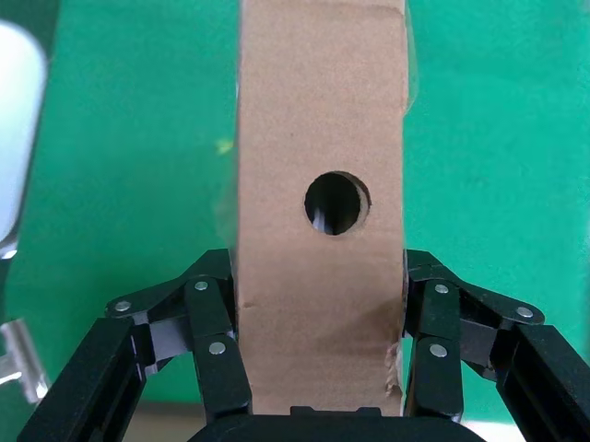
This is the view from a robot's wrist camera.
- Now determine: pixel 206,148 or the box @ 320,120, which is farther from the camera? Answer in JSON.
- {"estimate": "pixel 206,148"}
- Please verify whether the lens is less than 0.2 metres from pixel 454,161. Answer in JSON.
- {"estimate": false}
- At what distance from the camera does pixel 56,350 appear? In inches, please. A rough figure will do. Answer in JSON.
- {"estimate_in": 16}
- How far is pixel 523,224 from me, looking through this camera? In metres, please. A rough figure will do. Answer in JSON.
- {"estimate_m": 0.46}
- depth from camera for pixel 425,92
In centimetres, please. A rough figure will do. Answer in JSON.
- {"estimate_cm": 47}
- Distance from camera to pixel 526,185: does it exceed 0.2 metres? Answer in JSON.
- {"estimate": true}
